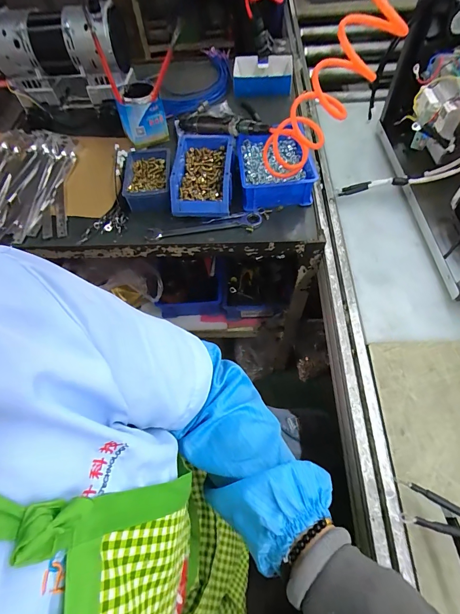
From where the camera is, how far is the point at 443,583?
36.2 cm

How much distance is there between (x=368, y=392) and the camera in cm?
47.7

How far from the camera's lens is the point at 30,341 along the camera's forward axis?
168mm

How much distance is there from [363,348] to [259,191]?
35.0 centimetres

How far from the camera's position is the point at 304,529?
25.8 centimetres

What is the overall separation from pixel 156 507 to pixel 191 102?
40.58 inches

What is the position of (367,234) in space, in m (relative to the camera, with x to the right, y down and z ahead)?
(0.274, -0.144, 0.636)

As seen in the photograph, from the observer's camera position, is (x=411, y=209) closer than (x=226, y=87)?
Yes

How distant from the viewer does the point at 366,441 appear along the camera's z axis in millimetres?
443

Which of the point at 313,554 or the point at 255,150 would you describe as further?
the point at 255,150

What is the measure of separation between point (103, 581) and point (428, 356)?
1.628ft

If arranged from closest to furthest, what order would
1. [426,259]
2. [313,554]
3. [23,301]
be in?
1. [23,301]
2. [313,554]
3. [426,259]

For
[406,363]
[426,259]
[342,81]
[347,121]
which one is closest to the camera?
[406,363]

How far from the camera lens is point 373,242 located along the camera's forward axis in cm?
62.5

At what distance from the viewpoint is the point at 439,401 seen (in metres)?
0.464

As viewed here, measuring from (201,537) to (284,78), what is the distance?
3.352 ft

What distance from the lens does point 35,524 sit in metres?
0.156

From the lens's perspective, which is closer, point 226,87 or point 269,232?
point 269,232

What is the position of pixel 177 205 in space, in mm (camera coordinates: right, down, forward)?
(-104, -201, 633)

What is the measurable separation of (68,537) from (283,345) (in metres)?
1.045

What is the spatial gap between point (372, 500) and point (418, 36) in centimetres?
79.7

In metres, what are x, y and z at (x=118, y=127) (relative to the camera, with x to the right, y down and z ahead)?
(-0.285, -0.459, 0.818)

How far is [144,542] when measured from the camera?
0.221 meters
